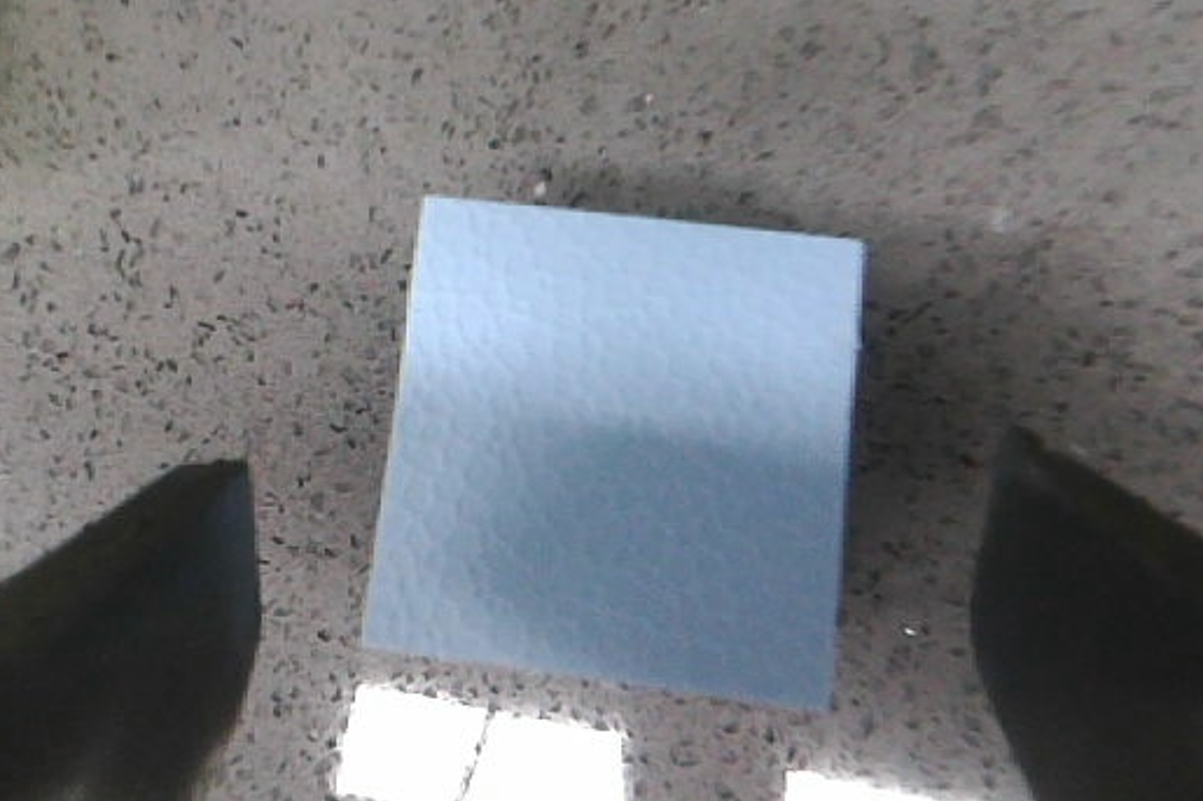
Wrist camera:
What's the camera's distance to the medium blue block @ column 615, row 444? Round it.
Roughly 15cm

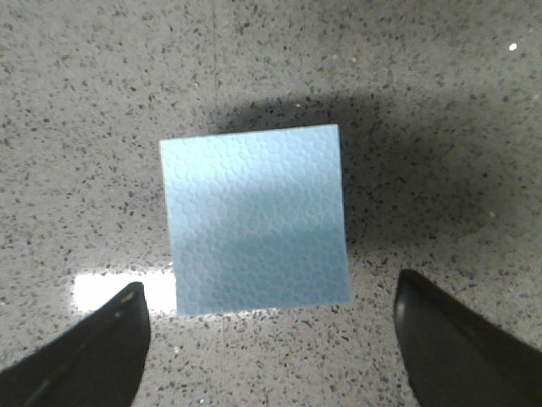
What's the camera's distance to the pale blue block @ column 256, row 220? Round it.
Roughly 14cm

